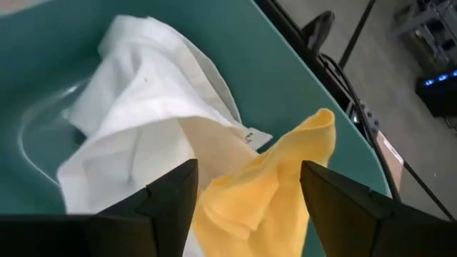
Rotating the image by a half turn, which half holds the white cloth near 151,114, left or right?
Answer:
Right.
If this photo were flipped horizontally, which side would the white cloth near 151,114 be on, left or right?
Answer:
Right.
